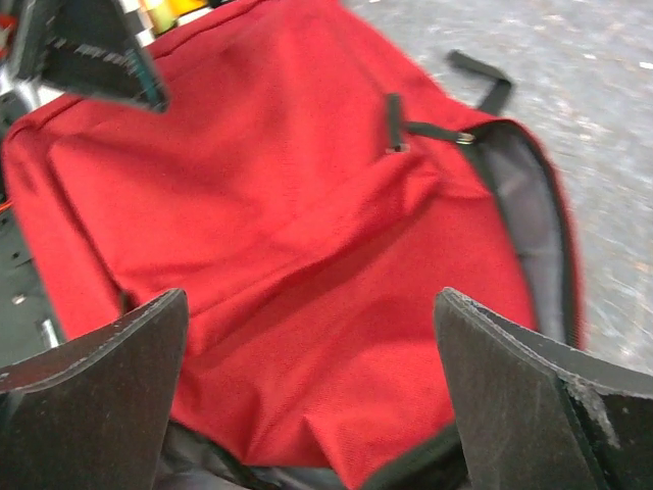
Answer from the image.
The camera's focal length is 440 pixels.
**Distance from the surface at (350, 313) to the surface at (519, 387)?**
As the crow flies, the surface at (519, 387) to the surface at (350, 313) is 22.9 cm.

**How far does the camera sit from the surface at (265, 113)?**
The surface at (265, 113) has a depth from the camera of 32.5 cm.

**what is distance of the surface at (593, 438) to the camera**
Looking through the camera, the surface at (593, 438) is about 6.5 cm away.

**Which one is closer up, the surface at (14, 163) or the surface at (519, 387)?**
From the camera's viewpoint, the closer of the surface at (14, 163) and the surface at (519, 387) is the surface at (519, 387).

